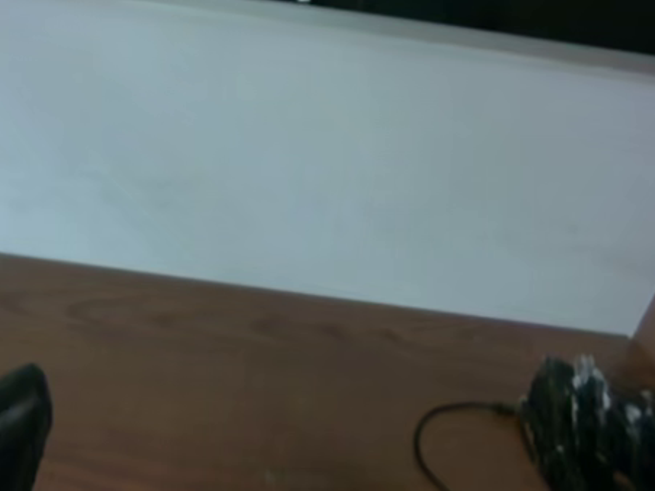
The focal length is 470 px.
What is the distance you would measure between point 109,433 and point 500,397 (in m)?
0.436

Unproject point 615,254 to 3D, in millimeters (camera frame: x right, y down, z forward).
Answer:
(403, 13, 700)

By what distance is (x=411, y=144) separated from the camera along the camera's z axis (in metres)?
0.612

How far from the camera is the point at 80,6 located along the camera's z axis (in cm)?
51.7

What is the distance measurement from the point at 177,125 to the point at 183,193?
0.092m

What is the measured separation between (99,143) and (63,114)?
5.6cm

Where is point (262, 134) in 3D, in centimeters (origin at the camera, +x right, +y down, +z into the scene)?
(-8.4, -14.2, 59.4)

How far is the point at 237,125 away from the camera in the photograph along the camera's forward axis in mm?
588

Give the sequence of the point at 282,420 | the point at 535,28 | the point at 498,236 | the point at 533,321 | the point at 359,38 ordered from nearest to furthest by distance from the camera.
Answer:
the point at 282,420 → the point at 359,38 → the point at 535,28 → the point at 498,236 → the point at 533,321

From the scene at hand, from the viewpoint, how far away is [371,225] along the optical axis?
2.164 ft

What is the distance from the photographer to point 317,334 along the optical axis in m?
0.623

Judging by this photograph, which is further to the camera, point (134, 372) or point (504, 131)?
point (504, 131)

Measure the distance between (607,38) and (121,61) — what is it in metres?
0.599

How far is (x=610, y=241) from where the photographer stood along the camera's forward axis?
0.690 m

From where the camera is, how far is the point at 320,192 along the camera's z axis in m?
0.634

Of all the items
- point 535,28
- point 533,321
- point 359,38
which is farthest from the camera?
point 533,321

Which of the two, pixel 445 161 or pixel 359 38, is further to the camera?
pixel 445 161

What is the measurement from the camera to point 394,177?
0.631m

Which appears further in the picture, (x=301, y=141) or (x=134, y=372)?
(x=301, y=141)

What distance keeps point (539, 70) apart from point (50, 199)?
65.2cm

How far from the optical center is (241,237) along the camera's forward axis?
65.6 cm

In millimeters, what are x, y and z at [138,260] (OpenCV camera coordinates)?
(-274, 22, 663)

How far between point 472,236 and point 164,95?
451 millimetres
